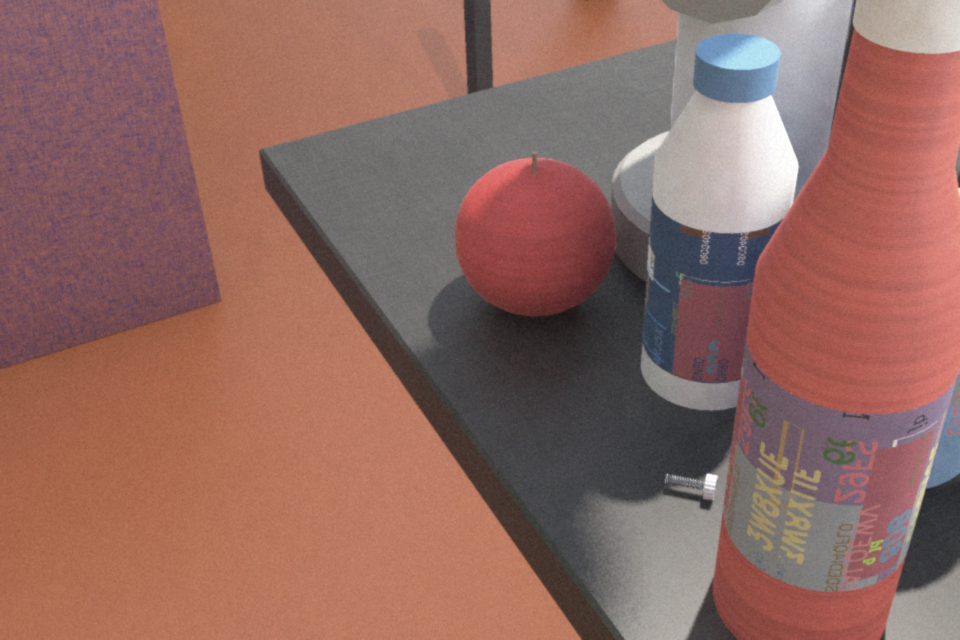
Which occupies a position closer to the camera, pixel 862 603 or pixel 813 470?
pixel 813 470

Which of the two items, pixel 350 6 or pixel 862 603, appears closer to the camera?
pixel 862 603

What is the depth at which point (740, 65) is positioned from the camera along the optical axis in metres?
0.410

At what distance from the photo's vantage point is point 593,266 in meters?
0.512

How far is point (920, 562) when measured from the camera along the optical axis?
1.385 ft

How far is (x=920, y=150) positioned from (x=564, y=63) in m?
2.357

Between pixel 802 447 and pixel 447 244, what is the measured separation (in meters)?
0.293

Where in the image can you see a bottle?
[714,221]

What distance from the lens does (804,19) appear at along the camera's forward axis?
479 millimetres

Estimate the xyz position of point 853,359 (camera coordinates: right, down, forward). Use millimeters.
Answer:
(99, 10, 308)

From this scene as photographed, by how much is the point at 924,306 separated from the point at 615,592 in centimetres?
16.7

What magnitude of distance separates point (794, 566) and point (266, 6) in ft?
8.996

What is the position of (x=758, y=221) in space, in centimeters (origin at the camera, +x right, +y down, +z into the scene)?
(10.4, -3.7, 43.4)

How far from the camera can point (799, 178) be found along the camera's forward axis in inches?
20.89

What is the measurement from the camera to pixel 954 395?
414 millimetres

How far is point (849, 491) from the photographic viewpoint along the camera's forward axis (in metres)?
0.336

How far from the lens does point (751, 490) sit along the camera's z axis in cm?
35.9

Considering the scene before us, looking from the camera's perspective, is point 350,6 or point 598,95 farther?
point 350,6
